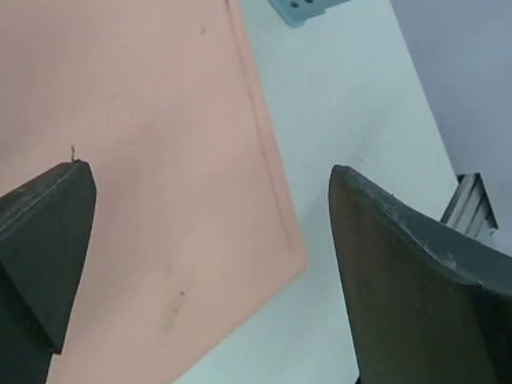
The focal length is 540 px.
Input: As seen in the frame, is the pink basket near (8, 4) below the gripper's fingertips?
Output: no
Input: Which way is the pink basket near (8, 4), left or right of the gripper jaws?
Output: left
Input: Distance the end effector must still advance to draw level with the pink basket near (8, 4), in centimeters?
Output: 8.9
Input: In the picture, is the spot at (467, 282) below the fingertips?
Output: yes
